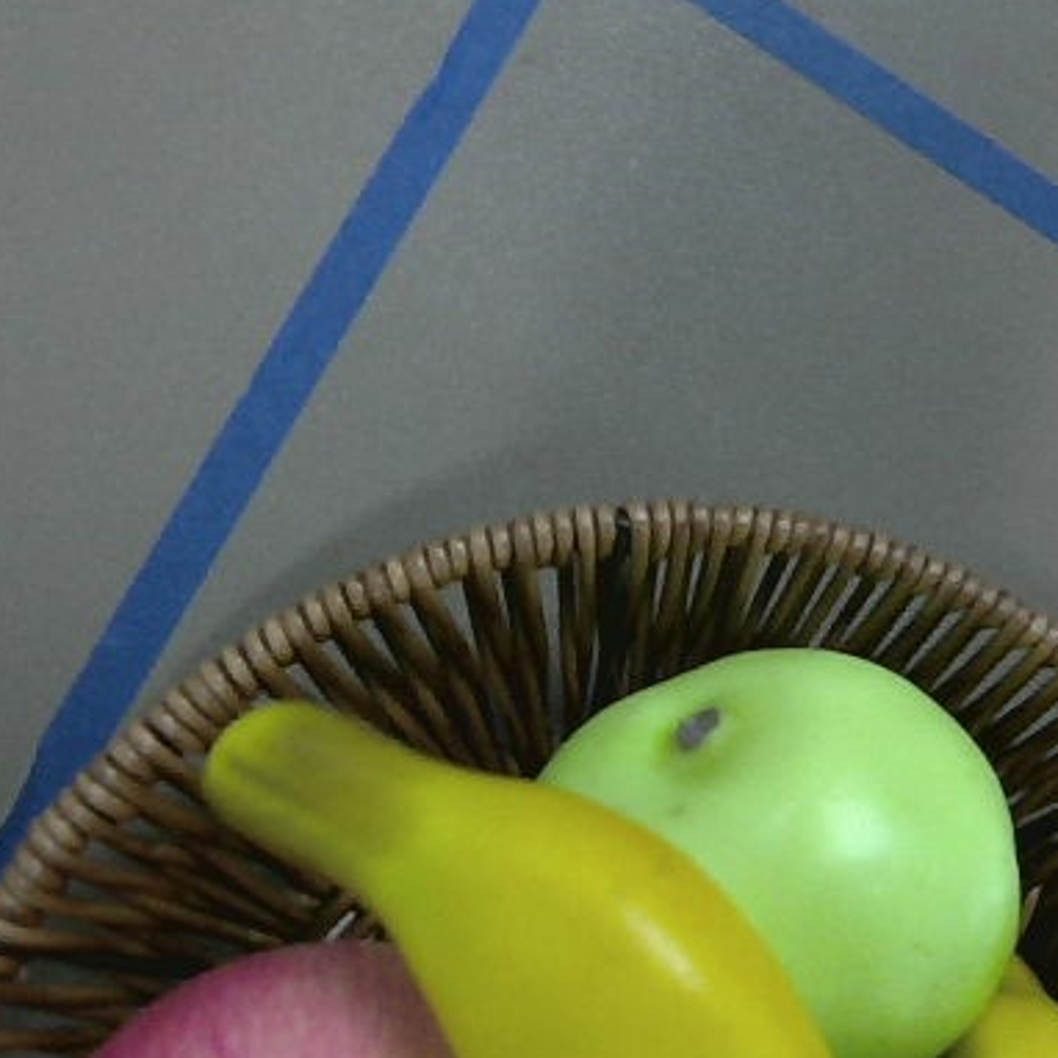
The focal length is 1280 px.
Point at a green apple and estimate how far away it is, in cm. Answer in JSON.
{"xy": [799, 768], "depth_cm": 17.5}
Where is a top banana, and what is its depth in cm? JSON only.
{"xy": [638, 1045], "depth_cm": 13.1}
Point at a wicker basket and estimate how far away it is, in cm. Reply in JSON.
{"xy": [477, 643], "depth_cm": 20.7}
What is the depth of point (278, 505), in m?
0.226
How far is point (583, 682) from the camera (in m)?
0.215
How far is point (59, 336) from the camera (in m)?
0.219
